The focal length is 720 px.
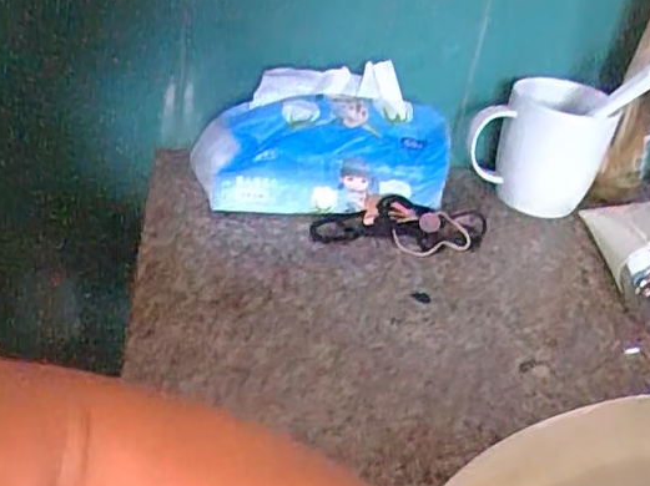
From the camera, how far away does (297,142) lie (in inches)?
21.35

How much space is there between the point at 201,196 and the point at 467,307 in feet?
0.722

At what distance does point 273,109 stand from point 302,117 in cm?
2.2

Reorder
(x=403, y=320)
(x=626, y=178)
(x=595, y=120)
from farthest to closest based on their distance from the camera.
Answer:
(x=626, y=178) > (x=595, y=120) > (x=403, y=320)

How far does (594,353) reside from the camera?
0.466 meters

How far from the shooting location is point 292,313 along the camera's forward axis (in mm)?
457

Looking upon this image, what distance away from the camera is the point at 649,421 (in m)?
0.393

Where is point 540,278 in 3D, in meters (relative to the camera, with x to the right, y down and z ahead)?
(0.158, 0.026, 0.529)

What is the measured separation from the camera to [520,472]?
1.174 ft

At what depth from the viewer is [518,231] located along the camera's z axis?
0.579 metres

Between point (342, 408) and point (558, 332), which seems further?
point (558, 332)

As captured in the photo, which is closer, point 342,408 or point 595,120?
point 342,408

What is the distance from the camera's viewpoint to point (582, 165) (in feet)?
1.942

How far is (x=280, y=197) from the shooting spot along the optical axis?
1.810ft

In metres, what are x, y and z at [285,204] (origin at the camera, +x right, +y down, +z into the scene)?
(-0.031, -0.029, 0.553)

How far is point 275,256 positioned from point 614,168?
0.306 metres

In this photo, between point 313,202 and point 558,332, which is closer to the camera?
point 558,332

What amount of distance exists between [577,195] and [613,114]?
0.089 meters

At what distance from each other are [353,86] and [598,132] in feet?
0.632

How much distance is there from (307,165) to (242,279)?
0.115 m

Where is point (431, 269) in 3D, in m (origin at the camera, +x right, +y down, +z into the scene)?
(0.076, 0.019, 0.521)

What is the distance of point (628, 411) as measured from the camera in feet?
1.308

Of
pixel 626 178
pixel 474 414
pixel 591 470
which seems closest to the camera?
pixel 591 470
